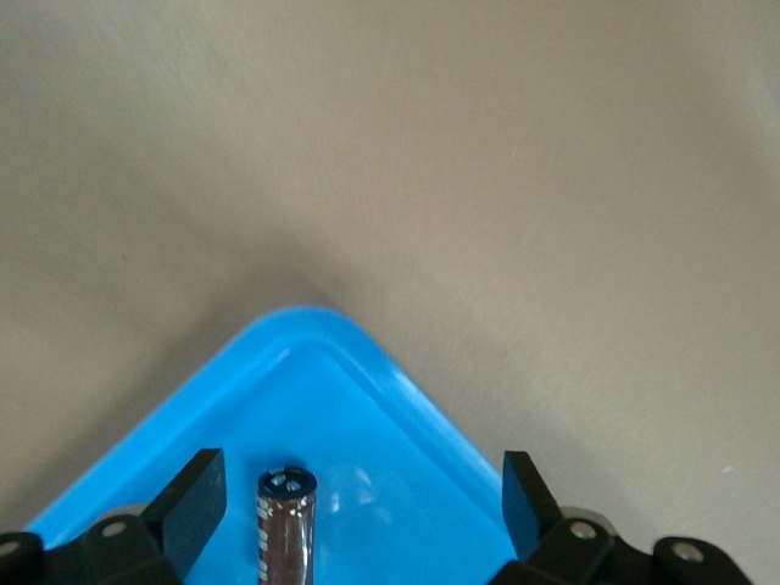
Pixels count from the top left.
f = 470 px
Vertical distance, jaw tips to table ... 8 cm
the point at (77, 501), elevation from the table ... 3 cm
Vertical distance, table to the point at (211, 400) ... 3 cm
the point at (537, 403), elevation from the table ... 0 cm
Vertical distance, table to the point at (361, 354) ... 3 cm
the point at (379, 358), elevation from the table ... 3 cm
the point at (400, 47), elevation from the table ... 0 cm
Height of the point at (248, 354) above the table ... 3 cm
